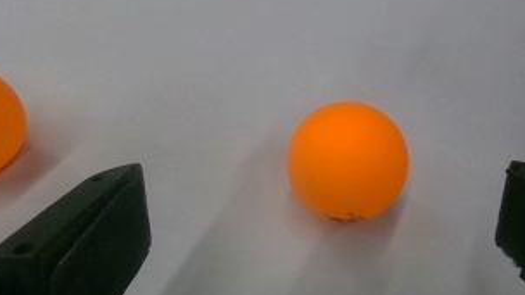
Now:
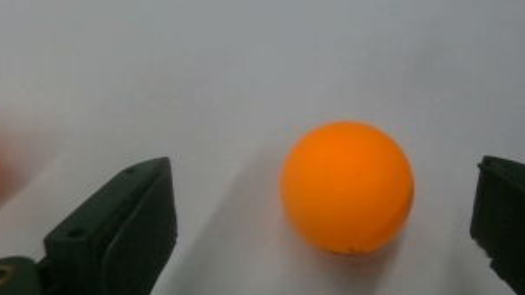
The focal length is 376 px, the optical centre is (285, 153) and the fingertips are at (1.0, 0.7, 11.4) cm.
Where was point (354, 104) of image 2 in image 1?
[356, 96]
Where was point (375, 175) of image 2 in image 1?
[373, 147]
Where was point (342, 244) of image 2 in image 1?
[343, 210]
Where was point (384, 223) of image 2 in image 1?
[382, 193]
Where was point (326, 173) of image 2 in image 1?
[329, 146]
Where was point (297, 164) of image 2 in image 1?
[303, 142]
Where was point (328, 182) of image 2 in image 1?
[331, 153]
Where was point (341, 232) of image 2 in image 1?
[342, 198]
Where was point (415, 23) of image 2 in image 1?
[412, 22]
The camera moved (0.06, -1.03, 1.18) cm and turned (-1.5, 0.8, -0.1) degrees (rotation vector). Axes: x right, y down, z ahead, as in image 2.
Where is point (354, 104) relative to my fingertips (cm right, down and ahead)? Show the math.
Match in image 1: (356, 96)
Lens distortion: small
Without the rotation = (356, 96) rotated by (1.5, -0.8, 0.1) degrees = (351, 86)
Parallax in y = 86 - 104 = -18 px
Pixels from centre = 86 - 153 = -67 px
Depth = (focal length × move down - pixels from centre × move ahead) / parallax = (376 × (-1.03) - (-67) × 1.18) / (-18) = (-387.28 - (-79.06)) / (-18) = -308.22 / (-18) = 17.1 cm
Right of the camera = (x - centre x) × depth / focal length = (354 - 285) × 17.1 / 376 = 3.1 cm
Down from the camera = (y - centre y) × depth / focal length = (104 - 153) × 17.1 / 376 = -2.2 cm
From the fingertips = (right, down, depth) - fingertips = (3.1, -2.2, 17.1) - (1.0, 0.7, 11.4) = (2.1, -2.9, 5.7) cm
Between the fingers? no
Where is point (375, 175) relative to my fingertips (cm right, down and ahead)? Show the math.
Match in image 1: (373, 147)
Lens distortion: small
Without the rotation = (373, 147) rotated by (1.5, -0.8, 0.1) degrees = (368, 137)
Parallax in y = 137 - 175 = -38 px
Pixels from centre = 137 - 153 = -16 px
Depth = (focal length × move down - pixels from centre × move ahead) / parallax = (376 × (-1.03) - (-16) × 1.18) / (-38) = (-387.28 - (-18.88)) / (-38) = -368.4 / (-38) = 9.7 cm
Right of the camera = (x - centre x) × depth / focal length = (375 - 285) × 9.7 / 376 = 2.3 cm
Down from the camera = (y - centre y) × depth / focal length = (175 - 153) × 9.7 / 376 = 0.6 cm
From the fingertips = (right, down, depth) - fingertips = (2.3, 0.6, 9.7) - (1.0, 0.7, 11.4) = (1.3, -0.1, -1.7) cm
Between the fingers? yes
